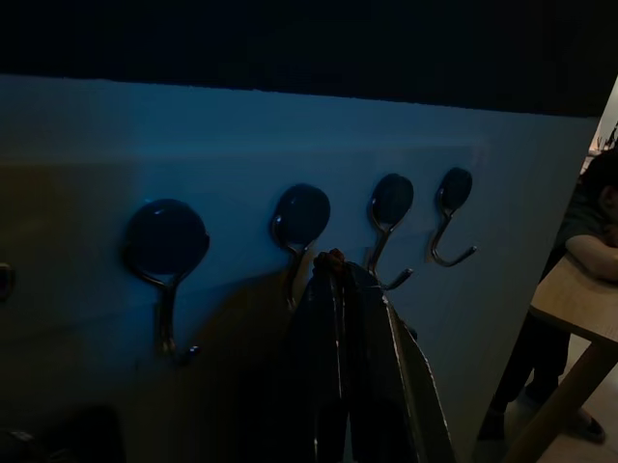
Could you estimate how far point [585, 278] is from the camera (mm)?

Looks like 822 millimeters.

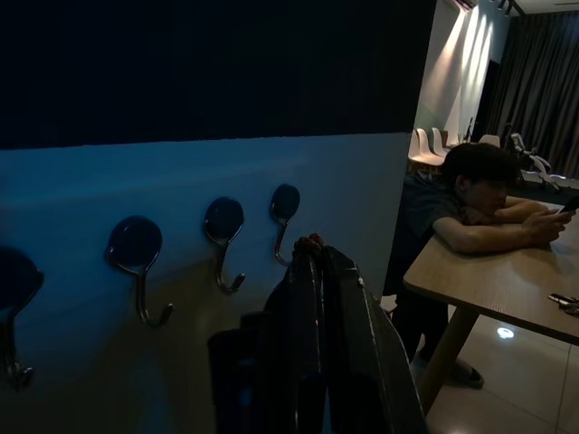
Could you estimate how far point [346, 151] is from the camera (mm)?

Looks like 261 millimeters.

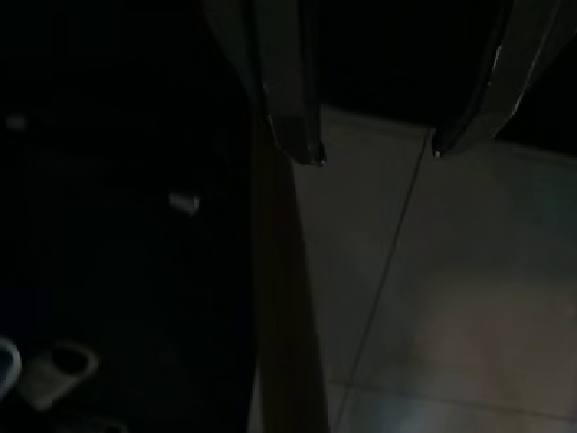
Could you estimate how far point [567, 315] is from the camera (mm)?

Looks like 1015 millimeters.

